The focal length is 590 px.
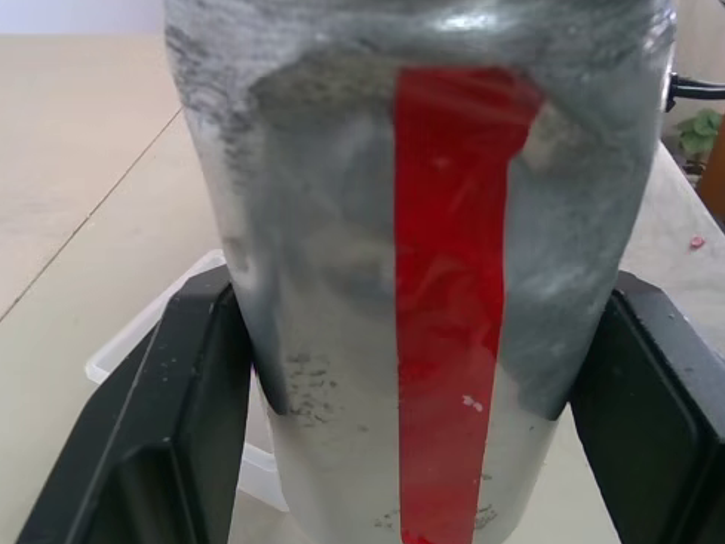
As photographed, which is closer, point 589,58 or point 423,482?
point 589,58

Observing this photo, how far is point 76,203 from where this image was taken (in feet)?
1.19

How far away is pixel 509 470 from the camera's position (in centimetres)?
8.9

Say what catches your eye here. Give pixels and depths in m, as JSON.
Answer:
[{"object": "jar", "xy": [435, 260], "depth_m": 0.060}]

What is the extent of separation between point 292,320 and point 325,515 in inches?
1.78

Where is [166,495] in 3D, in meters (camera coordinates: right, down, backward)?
(-0.021, 0.024, -0.063)

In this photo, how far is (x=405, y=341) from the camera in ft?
0.22

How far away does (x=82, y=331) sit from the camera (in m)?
0.27

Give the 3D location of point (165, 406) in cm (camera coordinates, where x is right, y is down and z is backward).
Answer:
(-2.1, 1.5, -6.3)

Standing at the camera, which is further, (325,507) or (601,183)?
(325,507)

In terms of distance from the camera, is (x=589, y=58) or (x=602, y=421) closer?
(x=589, y=58)

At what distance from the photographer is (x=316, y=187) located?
58 millimetres

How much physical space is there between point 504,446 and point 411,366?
24mm

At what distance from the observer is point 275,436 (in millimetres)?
94

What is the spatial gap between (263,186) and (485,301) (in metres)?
0.03

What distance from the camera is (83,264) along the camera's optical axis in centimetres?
31.2

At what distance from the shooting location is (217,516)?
7.3 centimetres
